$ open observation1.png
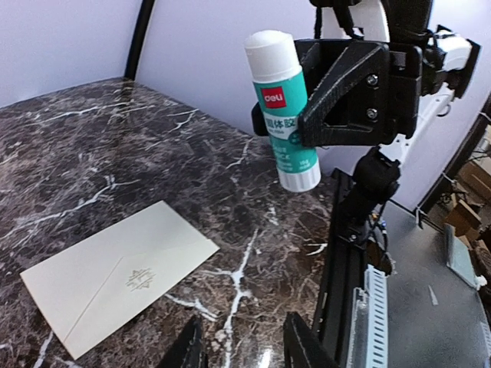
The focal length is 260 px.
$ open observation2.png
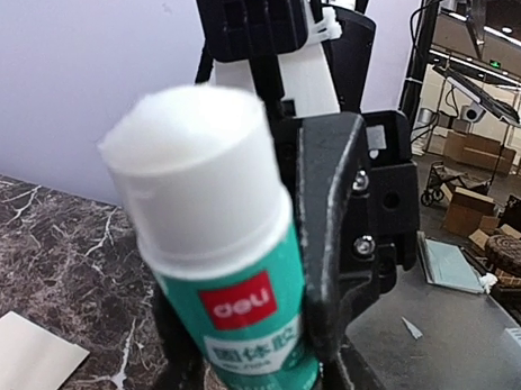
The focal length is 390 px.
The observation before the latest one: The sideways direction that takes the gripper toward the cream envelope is left.
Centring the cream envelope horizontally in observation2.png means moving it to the right.
